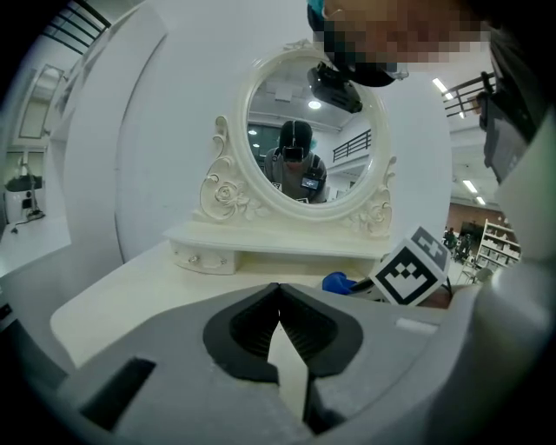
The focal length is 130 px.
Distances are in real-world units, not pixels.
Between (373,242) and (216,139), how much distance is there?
623 mm

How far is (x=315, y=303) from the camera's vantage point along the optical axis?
7.0cm

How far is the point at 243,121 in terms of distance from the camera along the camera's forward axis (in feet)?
1.040

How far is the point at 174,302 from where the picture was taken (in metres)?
0.181

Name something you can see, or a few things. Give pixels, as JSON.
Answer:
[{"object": "white wall", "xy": [131, 157]}, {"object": "ornate white oval mirror", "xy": [300, 112]}]

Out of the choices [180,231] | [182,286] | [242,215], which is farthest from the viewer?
[242,215]

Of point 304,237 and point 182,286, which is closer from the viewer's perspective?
point 182,286

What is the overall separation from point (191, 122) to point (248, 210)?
357 millimetres

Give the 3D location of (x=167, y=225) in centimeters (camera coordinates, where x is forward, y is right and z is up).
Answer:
(39.0, -40.3, -2.4)

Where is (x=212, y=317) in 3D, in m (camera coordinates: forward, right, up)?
(0.054, -0.034, -0.052)

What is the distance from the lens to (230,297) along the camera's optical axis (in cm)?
7.7

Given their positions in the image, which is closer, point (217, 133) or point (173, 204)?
point (217, 133)

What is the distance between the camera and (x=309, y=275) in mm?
340

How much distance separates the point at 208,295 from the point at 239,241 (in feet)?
0.436

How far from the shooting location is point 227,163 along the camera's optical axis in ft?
1.117

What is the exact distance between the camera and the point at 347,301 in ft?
0.227

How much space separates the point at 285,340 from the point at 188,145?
0.561 metres

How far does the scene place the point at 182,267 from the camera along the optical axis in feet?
0.925
